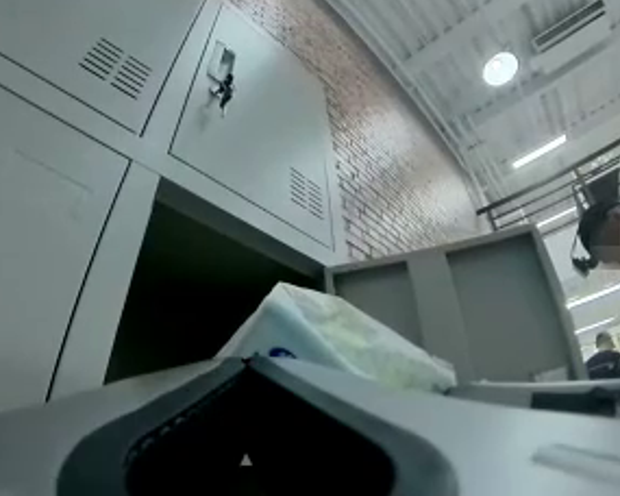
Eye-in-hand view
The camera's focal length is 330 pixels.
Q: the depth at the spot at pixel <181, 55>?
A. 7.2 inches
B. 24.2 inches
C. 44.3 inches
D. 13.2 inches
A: D
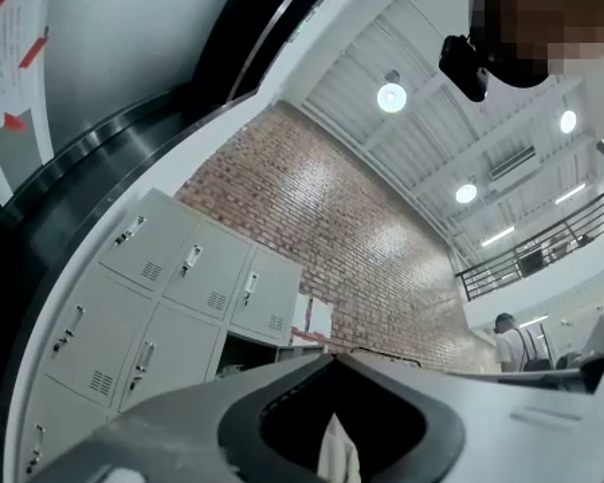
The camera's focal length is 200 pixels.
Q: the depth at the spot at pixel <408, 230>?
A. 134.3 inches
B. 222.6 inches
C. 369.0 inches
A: A
